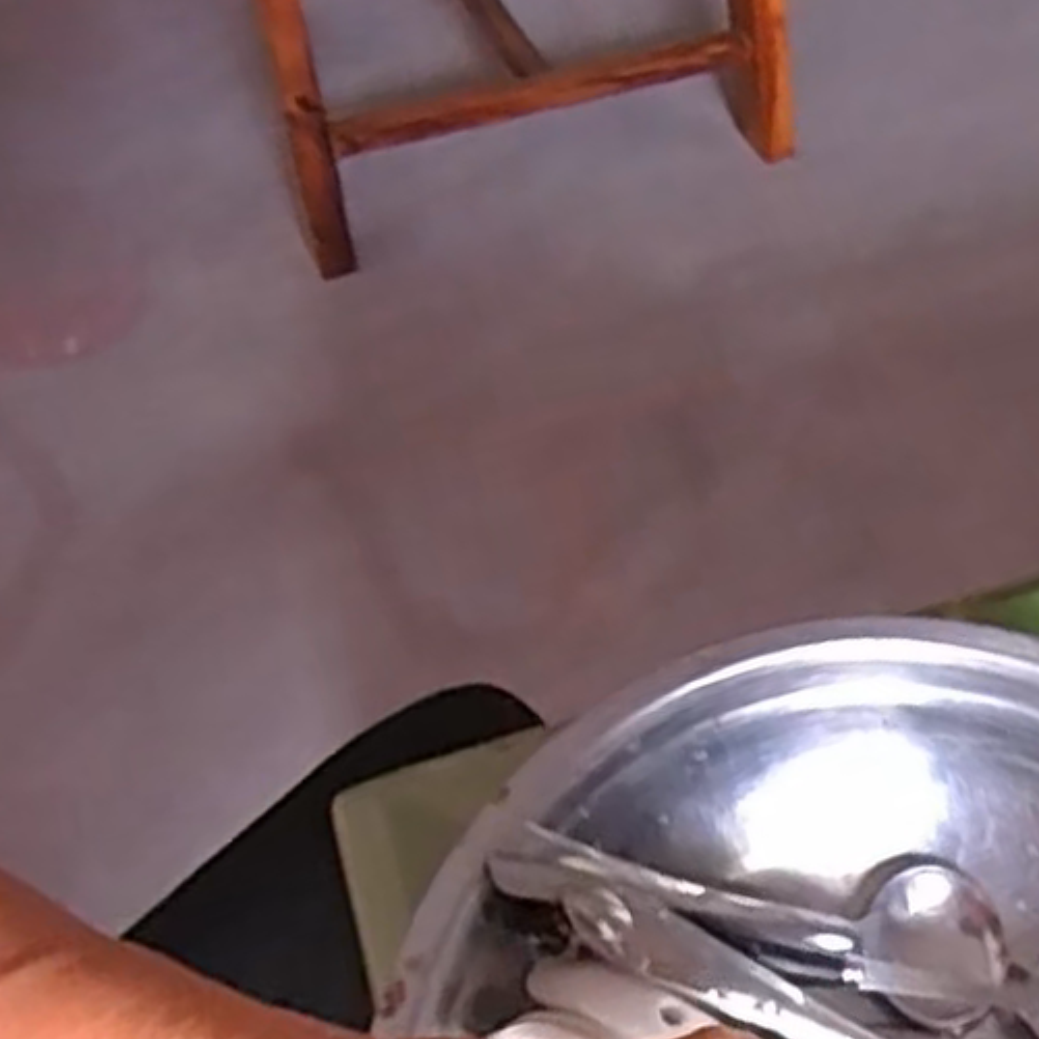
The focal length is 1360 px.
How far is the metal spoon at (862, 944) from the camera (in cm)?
37.0
